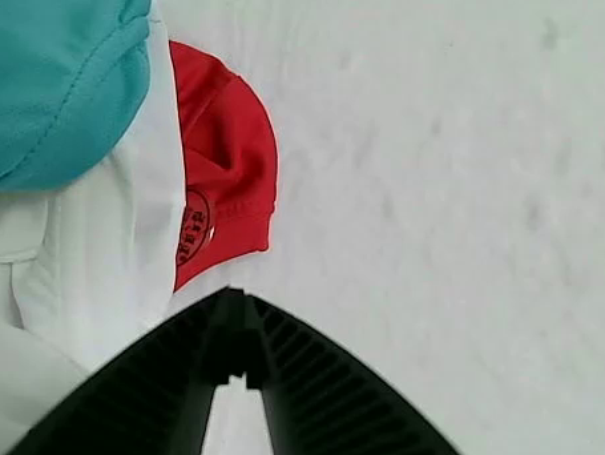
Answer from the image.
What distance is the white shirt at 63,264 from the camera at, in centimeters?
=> It's about 20.0 cm away.
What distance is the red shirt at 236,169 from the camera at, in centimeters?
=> It's about 22.4 cm away.
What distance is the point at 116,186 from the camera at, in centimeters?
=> It's about 20.5 cm away.
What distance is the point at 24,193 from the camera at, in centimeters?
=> It's about 19.3 cm away.
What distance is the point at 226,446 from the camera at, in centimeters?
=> It's about 24.0 cm away.
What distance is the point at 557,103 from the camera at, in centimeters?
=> It's about 23.8 cm away.
